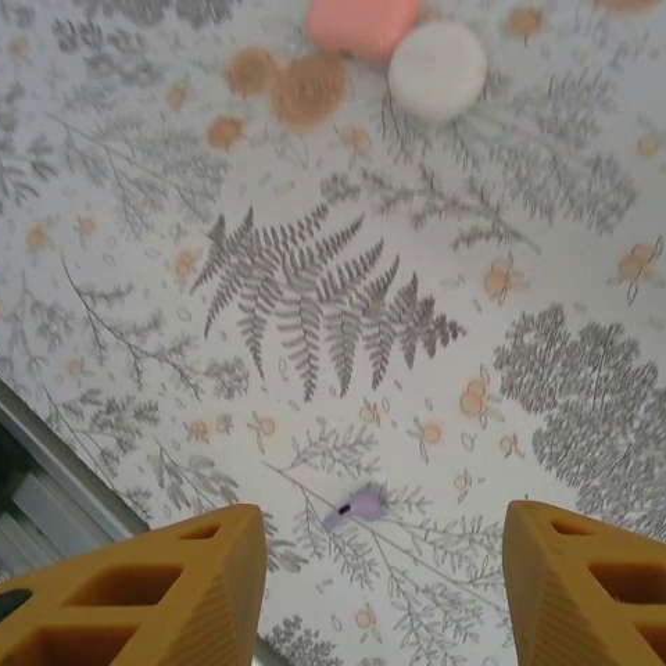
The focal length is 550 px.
Would the white case at (437, 70) be cut away before the middle if you cropped the photo bit by bit from its left side?
A: yes
B: no

B

Which side of the image, left or right, is nearer to the white case at (437, 70)?
A: right
B: left

A

